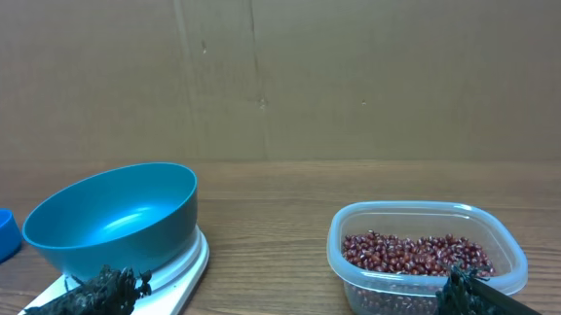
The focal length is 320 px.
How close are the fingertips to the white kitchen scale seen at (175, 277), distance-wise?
0.27 m
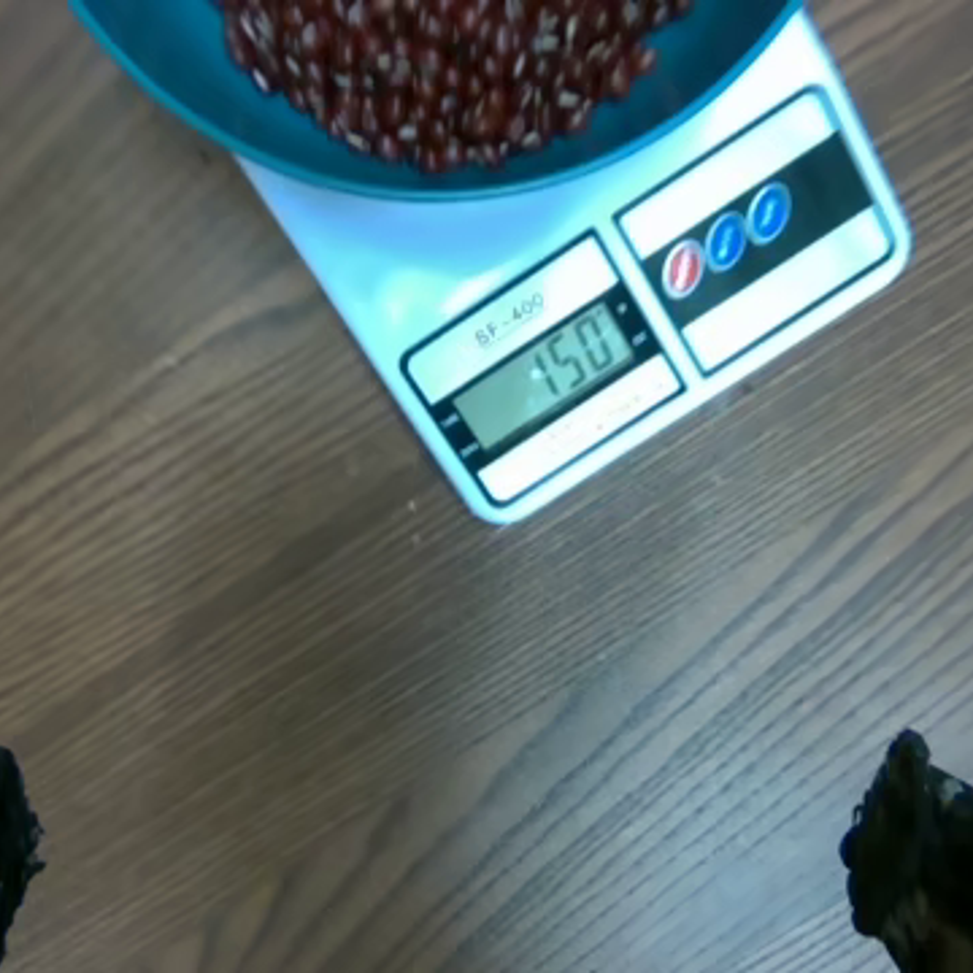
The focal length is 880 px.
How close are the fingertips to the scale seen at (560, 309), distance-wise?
0.18 m
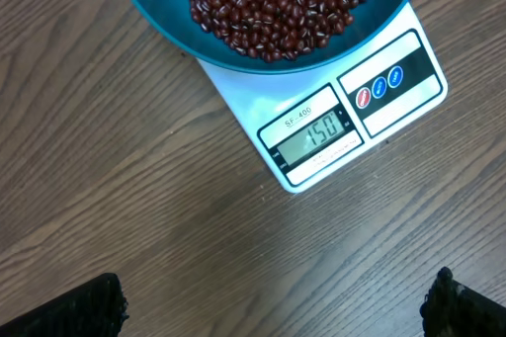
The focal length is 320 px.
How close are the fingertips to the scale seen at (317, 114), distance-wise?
0.18 m
